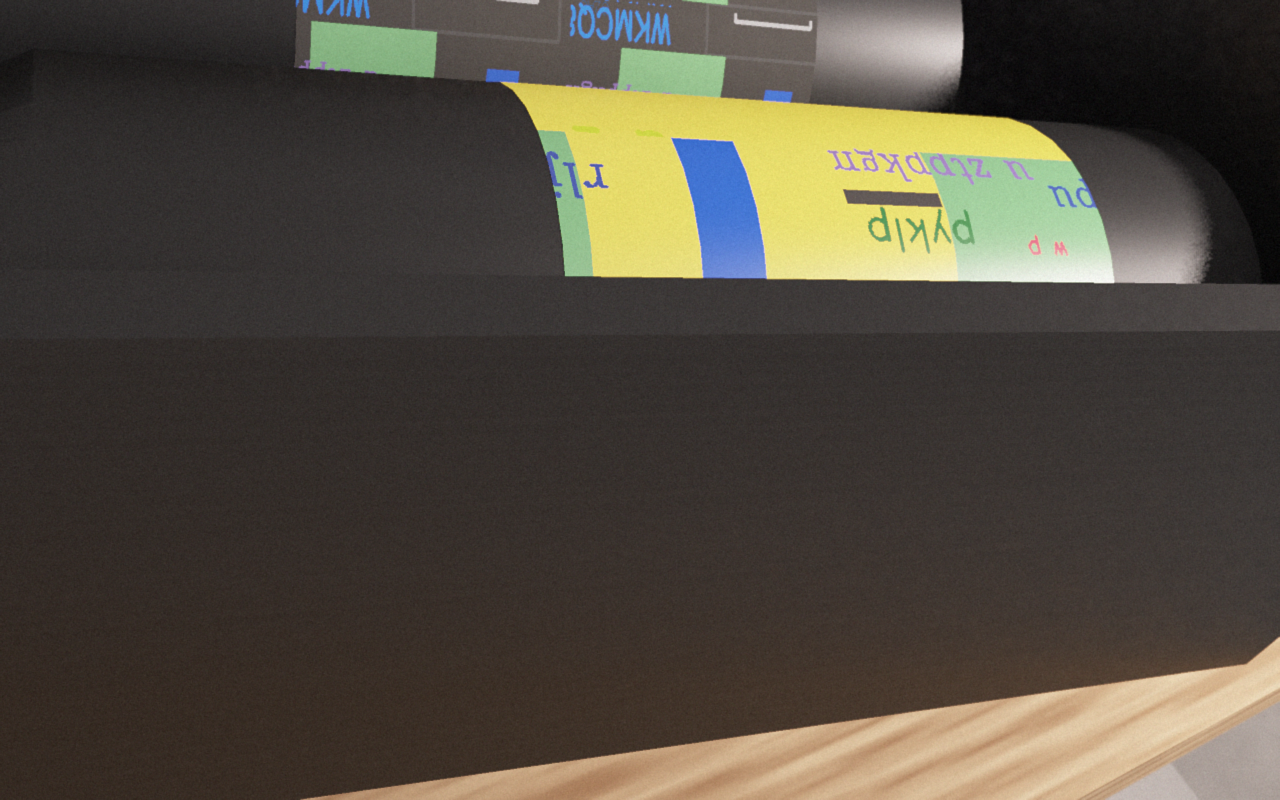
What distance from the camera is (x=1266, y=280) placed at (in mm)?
310

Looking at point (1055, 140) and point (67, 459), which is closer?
point (67, 459)

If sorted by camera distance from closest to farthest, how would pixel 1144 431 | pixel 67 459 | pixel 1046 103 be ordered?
pixel 67 459
pixel 1144 431
pixel 1046 103

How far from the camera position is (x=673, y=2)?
0.29m

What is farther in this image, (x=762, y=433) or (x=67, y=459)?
(x=762, y=433)

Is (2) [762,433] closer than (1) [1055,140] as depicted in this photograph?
Yes

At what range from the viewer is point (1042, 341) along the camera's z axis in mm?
190

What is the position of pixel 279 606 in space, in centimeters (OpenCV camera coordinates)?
(-4.9, 2.8, 18.7)

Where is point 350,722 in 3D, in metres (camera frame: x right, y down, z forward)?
(-0.047, 0.052, 0.220)

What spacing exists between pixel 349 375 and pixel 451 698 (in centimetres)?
8.7

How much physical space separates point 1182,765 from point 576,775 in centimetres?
120.1

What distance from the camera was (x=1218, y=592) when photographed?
0.29 m

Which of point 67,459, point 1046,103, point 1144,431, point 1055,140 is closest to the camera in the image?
point 67,459

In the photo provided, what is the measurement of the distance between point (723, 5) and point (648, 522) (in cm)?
14.4

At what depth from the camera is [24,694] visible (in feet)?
0.61

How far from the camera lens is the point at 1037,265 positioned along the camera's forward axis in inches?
10.25

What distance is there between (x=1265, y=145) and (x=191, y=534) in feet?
0.83

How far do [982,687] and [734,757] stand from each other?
0.193 feet

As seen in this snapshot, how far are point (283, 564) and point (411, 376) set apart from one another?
0.04m

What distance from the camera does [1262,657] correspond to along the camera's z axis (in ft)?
1.09

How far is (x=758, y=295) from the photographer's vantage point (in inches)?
6.87

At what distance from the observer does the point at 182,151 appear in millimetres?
202

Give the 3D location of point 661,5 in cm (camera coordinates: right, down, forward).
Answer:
(0.5, -8.4, 29.0)
